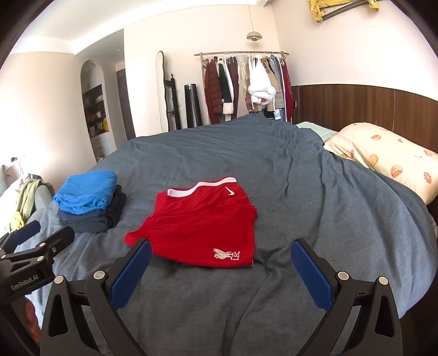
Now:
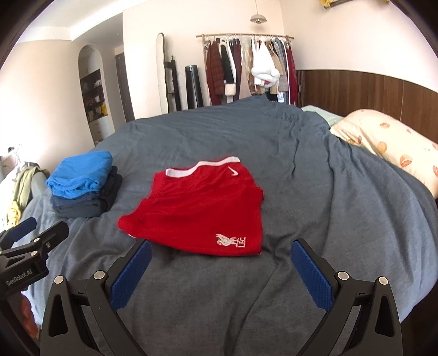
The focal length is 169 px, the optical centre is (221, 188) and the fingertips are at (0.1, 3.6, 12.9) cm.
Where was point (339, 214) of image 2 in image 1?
[327, 228]
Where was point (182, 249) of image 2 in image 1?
[183, 262]
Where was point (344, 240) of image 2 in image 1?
[330, 251]
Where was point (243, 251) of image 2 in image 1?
[237, 263]
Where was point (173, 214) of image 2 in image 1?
[174, 231]
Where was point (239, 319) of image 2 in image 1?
[234, 322]
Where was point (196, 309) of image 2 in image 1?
[194, 313]
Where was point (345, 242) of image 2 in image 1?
[330, 253]
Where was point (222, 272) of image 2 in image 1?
[218, 281]
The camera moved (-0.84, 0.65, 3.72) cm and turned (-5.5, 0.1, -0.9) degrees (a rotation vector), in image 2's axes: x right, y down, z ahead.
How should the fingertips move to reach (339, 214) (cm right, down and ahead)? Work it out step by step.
In image 1: (327, 228)
Lens distortion: too large to triangulate
Estimated depth ≈ 26.5 cm
Right of the camera ≈ 22.7 cm
Down from the camera ≈ 5.0 cm
From the fingertips = (right, down, depth) - fingertips = (22.7, 5.0, 26.5) - (0.1, 3.6, 12.9) = (22.6, 1.4, 13.6) cm
Between the fingers? no
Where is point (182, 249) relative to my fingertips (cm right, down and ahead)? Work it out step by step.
In image 1: (183, 262)
Lens distortion: small
With the camera's turn undone = (183, 262) rotated by (5.5, -0.1, 0.9) degrees = (183, 243)
Parallax in y = 243 - 249 = -6 px, too small to triangulate
Estimated depth ≈ 24.5 cm
Right of the camera ≈ -6.0 cm
Down from the camera ≈ 9.4 cm
From the fingertips = (right, down, depth) - fingertips = (-6.0, 9.4, 24.5) - (0.1, 3.6, 12.9) = (-6.1, 5.8, 11.6) cm
Between the fingers? no
